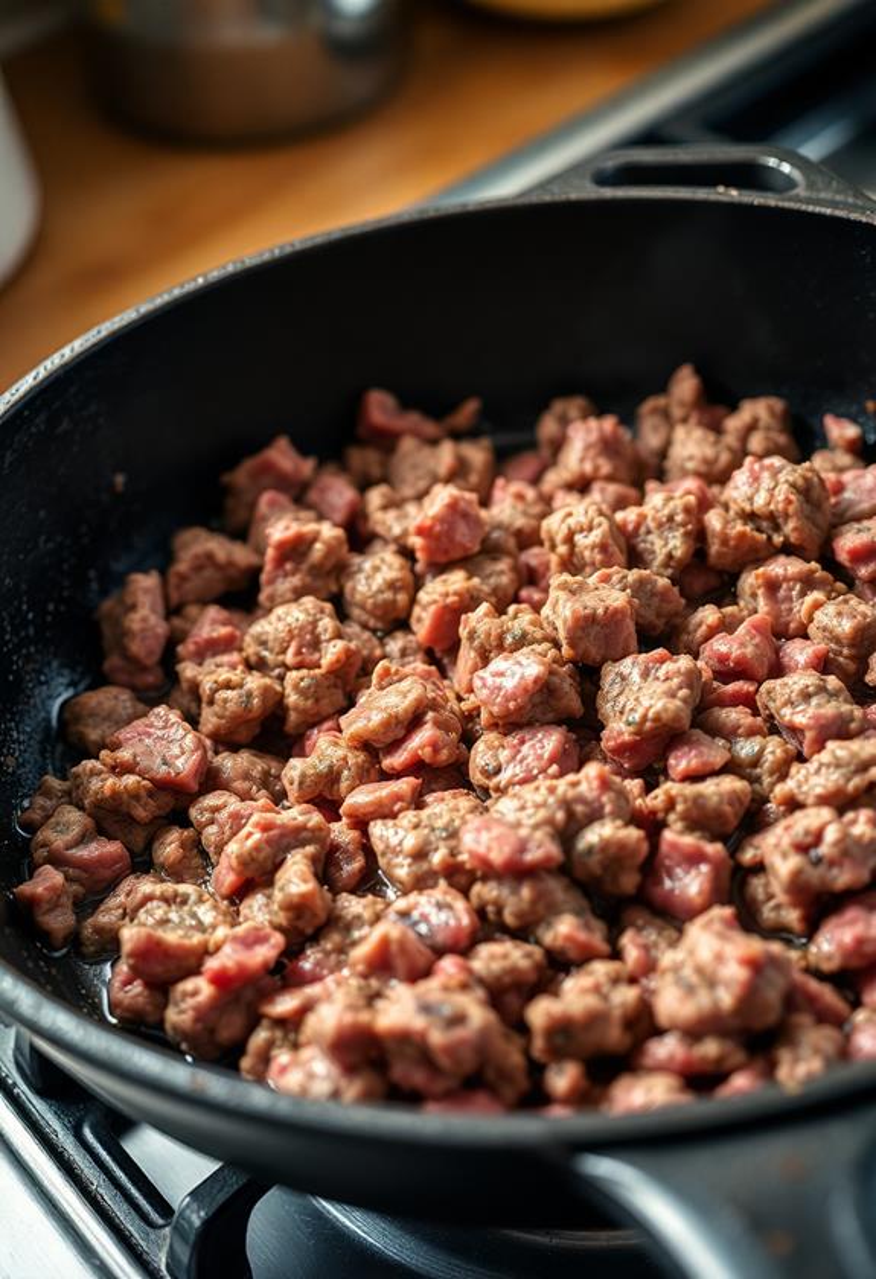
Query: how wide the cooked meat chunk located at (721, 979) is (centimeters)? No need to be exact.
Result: 3 centimeters
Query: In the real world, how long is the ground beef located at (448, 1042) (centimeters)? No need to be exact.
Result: 4 centimeters
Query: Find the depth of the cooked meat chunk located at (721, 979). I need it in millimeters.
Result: 477 millimeters
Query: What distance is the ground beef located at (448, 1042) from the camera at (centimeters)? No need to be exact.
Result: 47 centimeters
